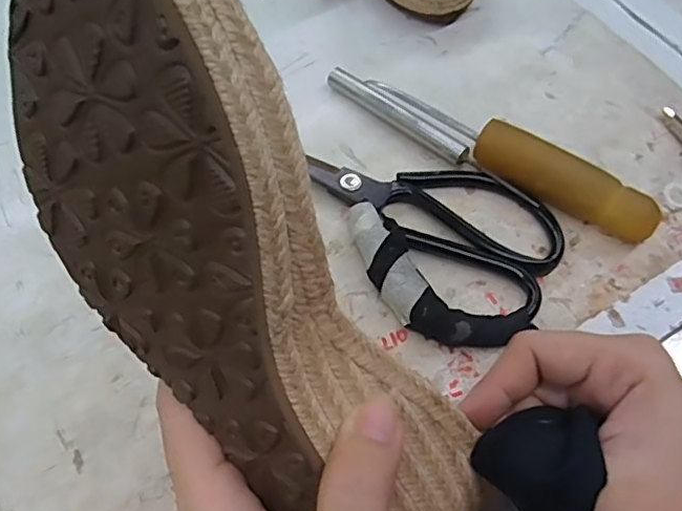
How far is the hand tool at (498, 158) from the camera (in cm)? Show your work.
Edge pixels: (328, 75), (659, 226)
Actual size parallel to the image plane ≈ 21.0 cm
Apparent size = √((659 − 328)² + (226 − 75)²) = 364 px
Focal length ≈ 590 px
Depth = focal length × actual size / apparent size = 590 × 21.0 / 364 = 34.0 cm
